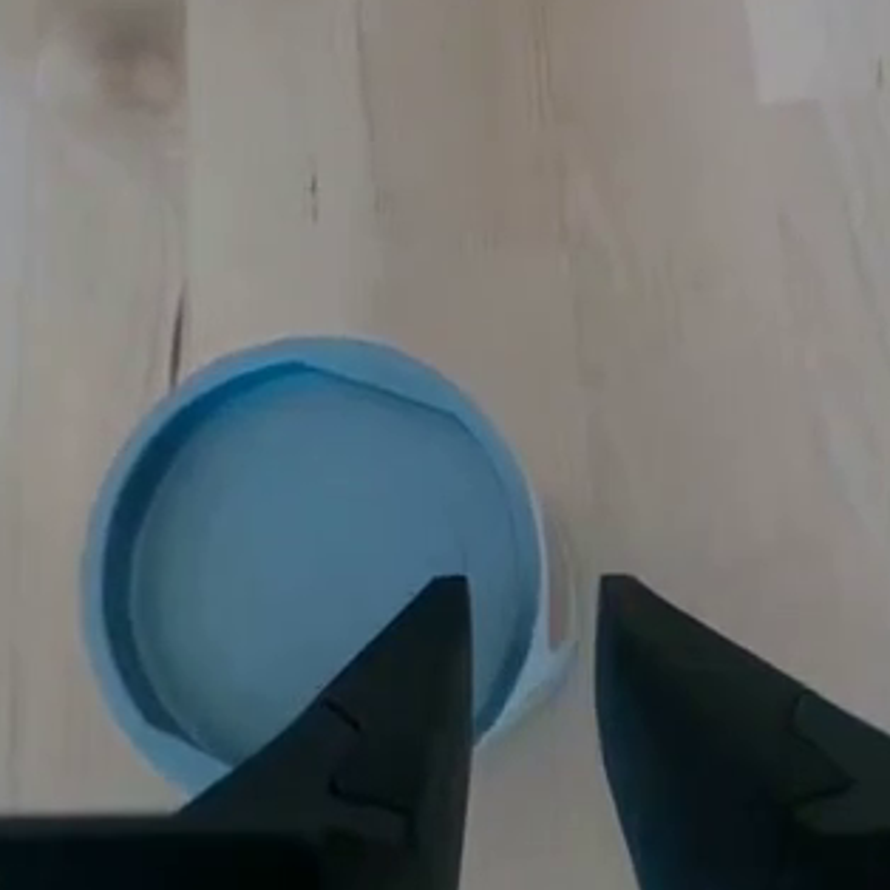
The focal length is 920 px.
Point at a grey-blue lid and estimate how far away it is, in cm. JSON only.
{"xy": [318, 486], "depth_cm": 13.3}
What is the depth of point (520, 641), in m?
0.122
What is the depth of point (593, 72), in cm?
21.5
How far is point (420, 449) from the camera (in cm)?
13.1
